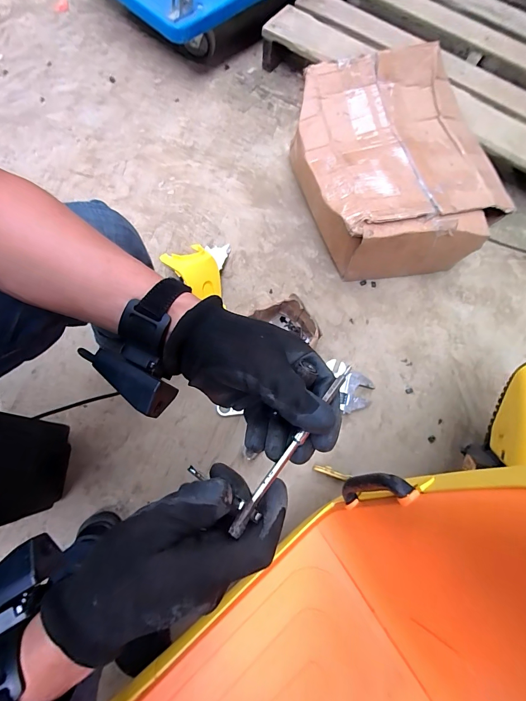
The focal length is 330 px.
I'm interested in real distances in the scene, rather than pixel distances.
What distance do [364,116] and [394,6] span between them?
0.674 meters

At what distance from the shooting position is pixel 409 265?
2.623 ft

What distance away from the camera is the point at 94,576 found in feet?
0.692

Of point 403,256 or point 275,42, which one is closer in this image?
point 403,256

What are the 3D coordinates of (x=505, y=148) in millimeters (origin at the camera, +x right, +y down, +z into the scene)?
(636, -532, 860)

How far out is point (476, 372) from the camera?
2.659 feet

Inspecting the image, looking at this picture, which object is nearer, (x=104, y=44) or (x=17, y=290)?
(x=17, y=290)

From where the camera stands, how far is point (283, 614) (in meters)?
0.471

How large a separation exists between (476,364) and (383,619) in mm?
597

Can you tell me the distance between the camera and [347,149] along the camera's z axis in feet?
2.396

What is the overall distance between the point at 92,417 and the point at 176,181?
25.96 inches

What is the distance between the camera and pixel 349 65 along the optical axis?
71.8 cm

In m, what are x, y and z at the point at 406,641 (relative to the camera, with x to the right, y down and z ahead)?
(0.181, 0.365, 0.438)

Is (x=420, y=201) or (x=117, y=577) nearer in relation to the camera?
(x=117, y=577)

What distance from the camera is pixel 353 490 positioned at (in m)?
0.434

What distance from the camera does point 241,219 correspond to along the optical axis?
0.895 meters

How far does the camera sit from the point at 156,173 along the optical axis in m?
0.920

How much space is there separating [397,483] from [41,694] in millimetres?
317

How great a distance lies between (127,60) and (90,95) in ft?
0.613

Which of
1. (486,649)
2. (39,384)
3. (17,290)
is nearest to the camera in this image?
(17,290)

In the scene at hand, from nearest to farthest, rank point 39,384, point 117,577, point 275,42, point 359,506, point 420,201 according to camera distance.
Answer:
1. point 117,577
2. point 359,506
3. point 420,201
4. point 39,384
5. point 275,42

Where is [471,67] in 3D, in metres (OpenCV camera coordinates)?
(0.609, -0.829, 0.948)

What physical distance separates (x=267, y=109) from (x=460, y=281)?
2.518 ft
